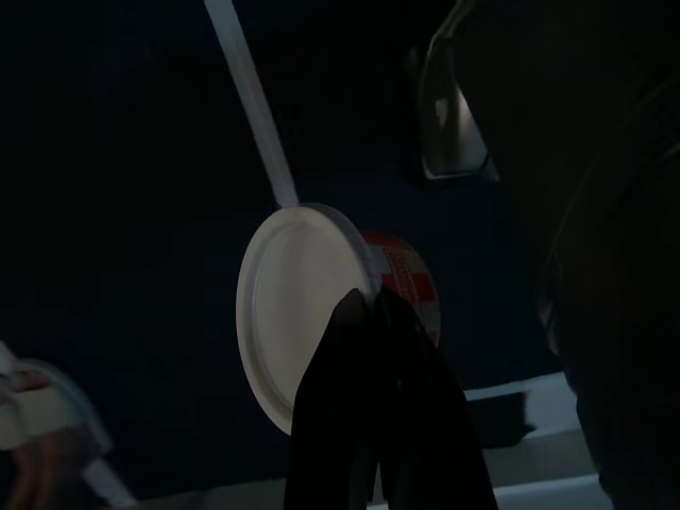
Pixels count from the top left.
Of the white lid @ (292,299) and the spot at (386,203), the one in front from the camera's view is the white lid @ (292,299).
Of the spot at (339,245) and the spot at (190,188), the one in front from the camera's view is the spot at (339,245).
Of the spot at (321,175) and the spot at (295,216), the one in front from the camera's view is the spot at (295,216).
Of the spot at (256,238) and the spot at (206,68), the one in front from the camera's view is the spot at (256,238).
